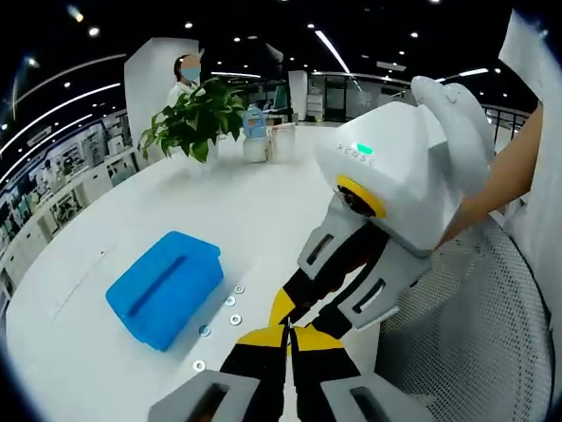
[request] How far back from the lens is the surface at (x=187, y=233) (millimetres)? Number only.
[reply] 386
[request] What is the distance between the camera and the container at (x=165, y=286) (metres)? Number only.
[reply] 0.262
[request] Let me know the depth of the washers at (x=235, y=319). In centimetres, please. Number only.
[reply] 22.3
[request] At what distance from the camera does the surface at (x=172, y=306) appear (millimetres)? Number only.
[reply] 187
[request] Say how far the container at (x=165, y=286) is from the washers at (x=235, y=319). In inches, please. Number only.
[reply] 5.3
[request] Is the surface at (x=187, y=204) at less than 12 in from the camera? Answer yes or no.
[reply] no
